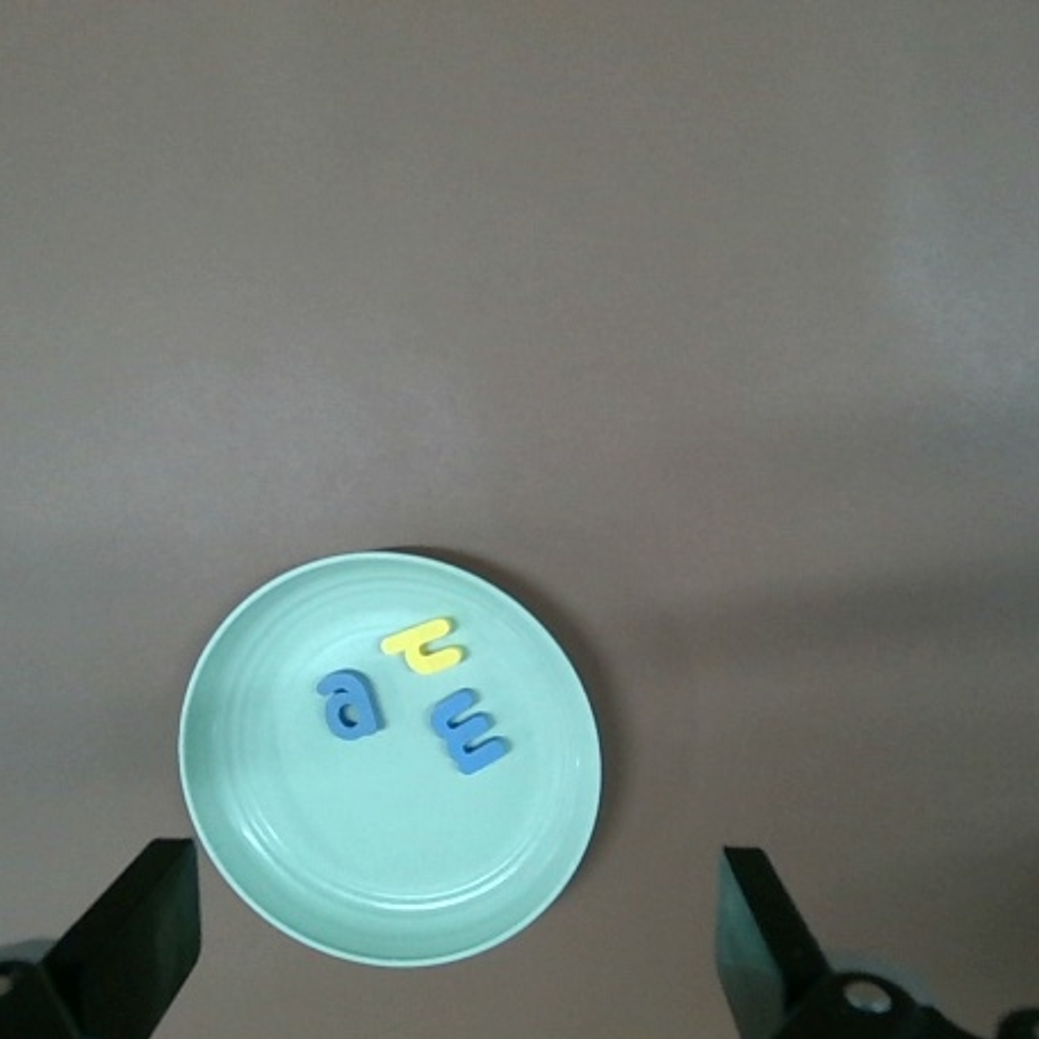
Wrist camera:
(1) For a two-finger grasp, how wide is the green plate? Use a full sentence.
Solution: For the green plate, the width is 19.7 centimeters.
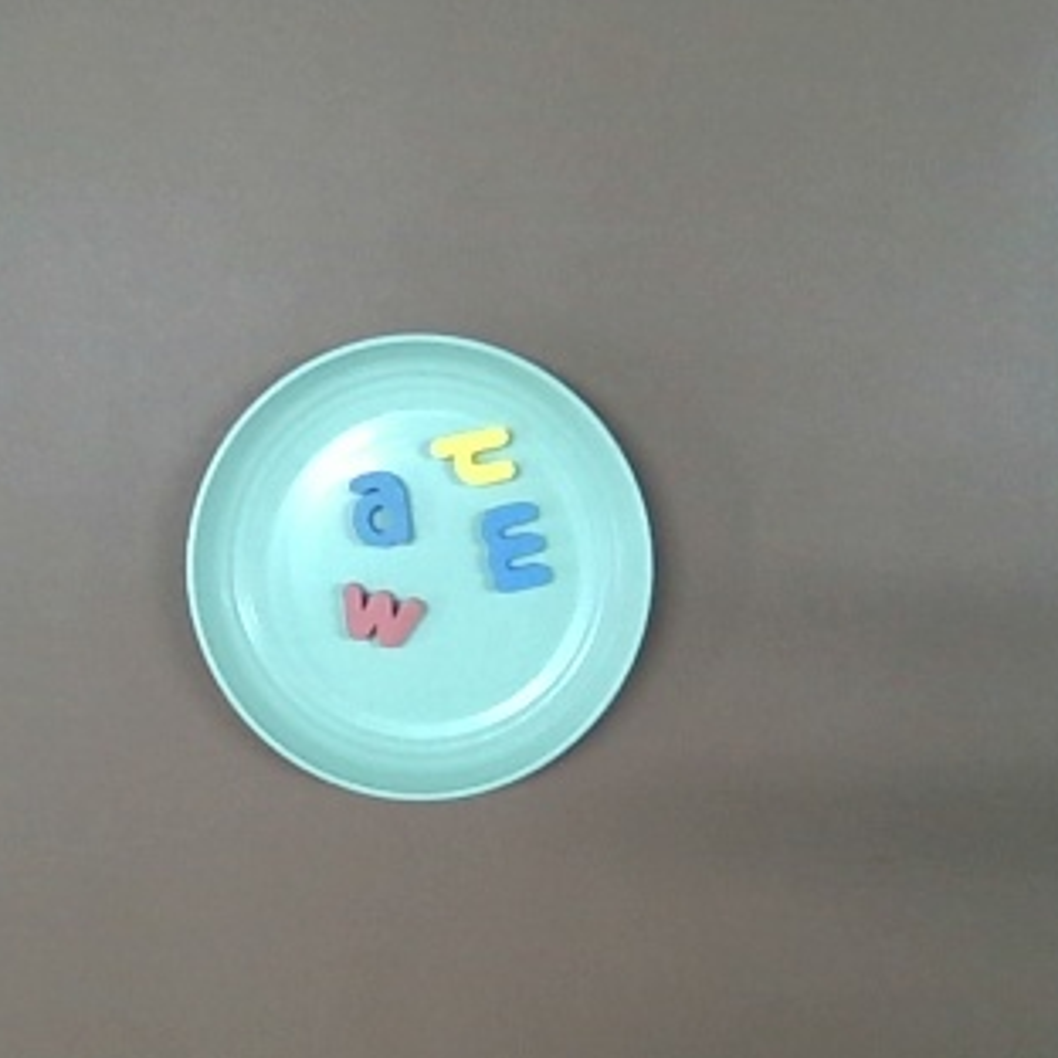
(2) For a two-finger grasp, how wide is the blue plate? Use a full sentence.
Solution: For the blue plate, the width is 19.8 centimeters.
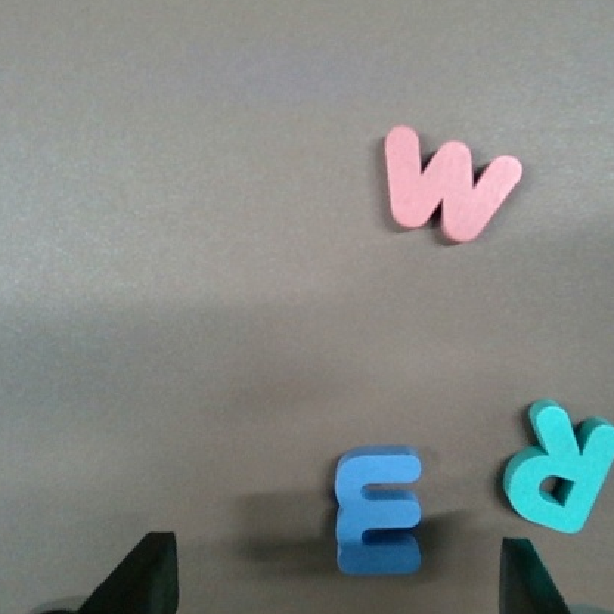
(3) For a two-finger grasp, how wide is the blue zigzag letter at (375, 520)? Use a full sentence.
Solution: For the blue zigzag letter at (375, 520), the width is 2.3 centimeters.
